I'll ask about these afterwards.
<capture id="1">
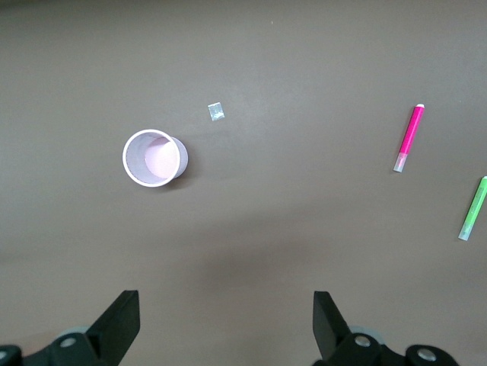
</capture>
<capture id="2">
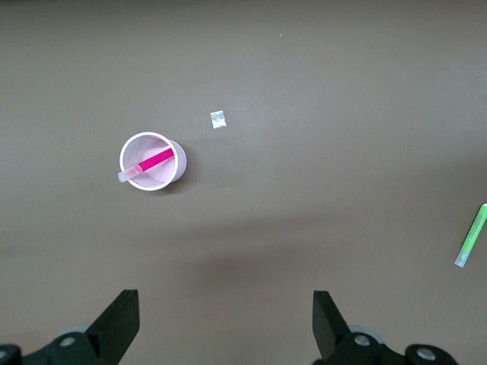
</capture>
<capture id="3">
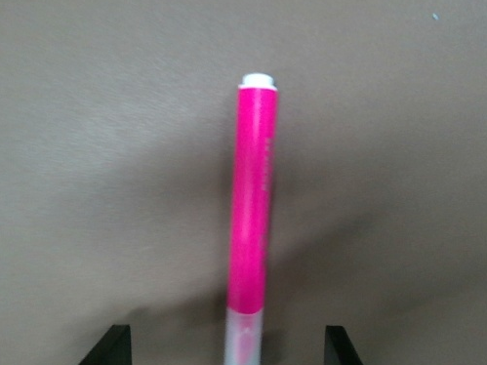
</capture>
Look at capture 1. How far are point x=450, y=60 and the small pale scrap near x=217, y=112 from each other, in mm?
approx 445 millimetres
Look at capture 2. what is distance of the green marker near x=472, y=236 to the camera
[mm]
Around 565 millimetres.
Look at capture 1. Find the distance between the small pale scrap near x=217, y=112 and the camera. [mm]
Estimated at 546 millimetres.
